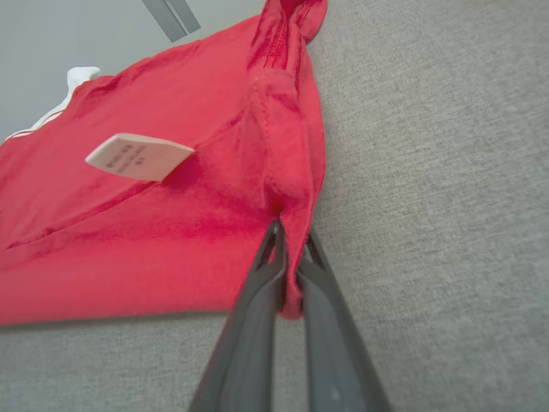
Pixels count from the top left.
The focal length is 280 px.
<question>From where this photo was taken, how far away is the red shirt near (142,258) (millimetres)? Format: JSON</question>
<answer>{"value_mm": 144}</answer>
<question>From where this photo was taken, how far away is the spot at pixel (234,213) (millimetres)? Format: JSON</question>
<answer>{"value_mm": 136}</answer>
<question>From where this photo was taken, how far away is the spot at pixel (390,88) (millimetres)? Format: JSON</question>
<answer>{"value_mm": 144}</answer>
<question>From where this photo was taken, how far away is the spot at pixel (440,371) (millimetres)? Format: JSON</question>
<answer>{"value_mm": 85}</answer>
